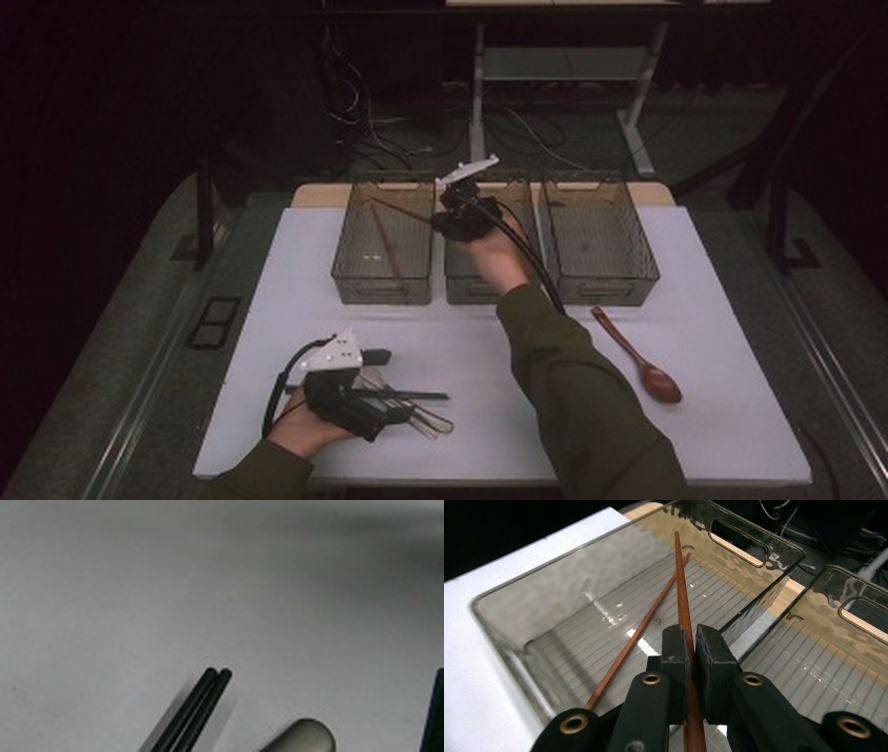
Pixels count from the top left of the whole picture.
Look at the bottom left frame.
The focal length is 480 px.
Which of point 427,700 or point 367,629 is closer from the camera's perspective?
point 427,700

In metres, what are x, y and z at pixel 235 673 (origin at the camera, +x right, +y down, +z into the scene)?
(0.005, 0.019, 0.191)

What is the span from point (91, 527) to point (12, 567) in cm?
5.0

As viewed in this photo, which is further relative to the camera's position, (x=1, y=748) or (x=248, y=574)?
(x=248, y=574)

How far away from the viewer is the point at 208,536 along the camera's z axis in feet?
0.837

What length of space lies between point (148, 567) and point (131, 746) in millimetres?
96

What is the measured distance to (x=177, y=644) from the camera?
192 millimetres

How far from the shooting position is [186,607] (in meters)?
0.211

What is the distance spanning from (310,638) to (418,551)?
125 mm

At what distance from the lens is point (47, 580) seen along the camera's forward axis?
7.71 inches

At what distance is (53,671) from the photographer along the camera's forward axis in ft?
0.539

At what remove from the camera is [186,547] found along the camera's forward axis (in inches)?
9.53

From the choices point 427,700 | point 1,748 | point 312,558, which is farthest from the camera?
point 312,558

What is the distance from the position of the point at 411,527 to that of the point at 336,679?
163mm

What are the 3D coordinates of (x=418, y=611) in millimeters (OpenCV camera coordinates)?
(97, -7, 260)

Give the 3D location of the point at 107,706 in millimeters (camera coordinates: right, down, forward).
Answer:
(-40, 28, 161)

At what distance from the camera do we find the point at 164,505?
0.264 m

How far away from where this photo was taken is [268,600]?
231 millimetres

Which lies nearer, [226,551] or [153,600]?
[153,600]

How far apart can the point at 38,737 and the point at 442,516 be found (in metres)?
0.310

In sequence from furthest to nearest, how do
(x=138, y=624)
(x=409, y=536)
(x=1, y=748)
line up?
1. (x=409, y=536)
2. (x=138, y=624)
3. (x=1, y=748)

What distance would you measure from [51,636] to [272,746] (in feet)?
0.296

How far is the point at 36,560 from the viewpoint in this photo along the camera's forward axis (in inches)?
7.98
